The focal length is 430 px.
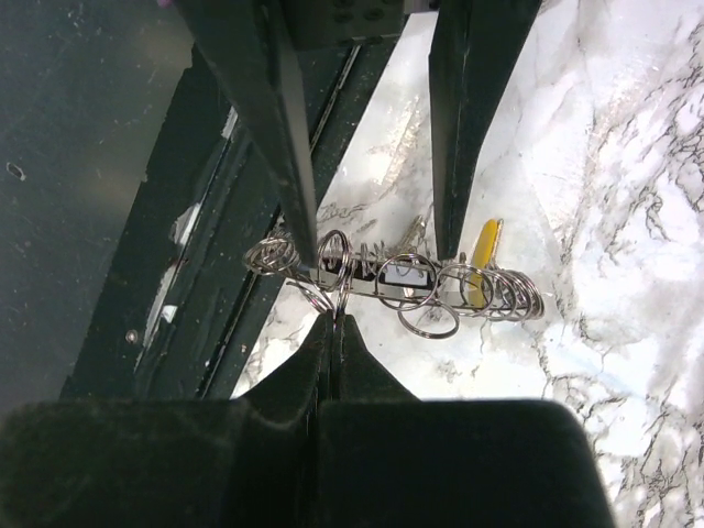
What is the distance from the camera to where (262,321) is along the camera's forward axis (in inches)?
13.77

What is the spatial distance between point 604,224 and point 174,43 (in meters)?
0.355

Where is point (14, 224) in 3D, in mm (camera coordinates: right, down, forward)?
(-324, -39, 406)

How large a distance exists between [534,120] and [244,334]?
269 millimetres

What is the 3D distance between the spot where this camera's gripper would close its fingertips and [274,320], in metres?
0.204

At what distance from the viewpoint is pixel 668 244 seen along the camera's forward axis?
0.269 metres

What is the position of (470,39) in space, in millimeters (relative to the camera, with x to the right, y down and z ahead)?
(27, -53, 99)

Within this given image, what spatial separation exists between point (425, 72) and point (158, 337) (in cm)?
30.4

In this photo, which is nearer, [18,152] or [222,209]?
[222,209]

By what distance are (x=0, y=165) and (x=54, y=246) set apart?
99 mm

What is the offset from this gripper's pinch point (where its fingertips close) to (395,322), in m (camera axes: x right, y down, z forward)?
(0.036, 0.022, 0.169)

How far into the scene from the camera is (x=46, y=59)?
1.267ft

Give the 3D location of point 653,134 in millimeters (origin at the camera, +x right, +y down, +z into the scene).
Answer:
(188, -83, 268)

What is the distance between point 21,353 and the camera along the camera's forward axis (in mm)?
413

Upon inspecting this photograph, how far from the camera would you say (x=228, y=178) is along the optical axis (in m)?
0.346

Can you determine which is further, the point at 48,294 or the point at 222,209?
the point at 48,294

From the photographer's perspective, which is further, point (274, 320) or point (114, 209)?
point (114, 209)

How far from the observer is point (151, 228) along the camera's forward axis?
36.6 centimetres

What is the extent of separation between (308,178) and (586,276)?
0.734 feet

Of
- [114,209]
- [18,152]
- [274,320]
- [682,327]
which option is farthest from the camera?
[18,152]

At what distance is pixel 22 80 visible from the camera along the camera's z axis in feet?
1.294

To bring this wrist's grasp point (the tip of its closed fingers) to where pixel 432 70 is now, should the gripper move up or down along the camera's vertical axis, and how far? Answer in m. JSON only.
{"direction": "up", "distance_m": 0.084}

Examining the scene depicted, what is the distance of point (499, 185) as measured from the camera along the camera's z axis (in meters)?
0.294

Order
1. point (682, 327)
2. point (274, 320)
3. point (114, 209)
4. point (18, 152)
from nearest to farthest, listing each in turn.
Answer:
point (682, 327) < point (274, 320) < point (114, 209) < point (18, 152)

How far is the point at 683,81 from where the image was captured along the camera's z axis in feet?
0.861

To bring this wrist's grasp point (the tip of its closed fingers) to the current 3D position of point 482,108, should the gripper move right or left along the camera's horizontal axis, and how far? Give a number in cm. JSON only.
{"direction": "right", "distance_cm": 3.9}

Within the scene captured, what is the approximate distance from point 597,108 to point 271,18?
0.829 ft
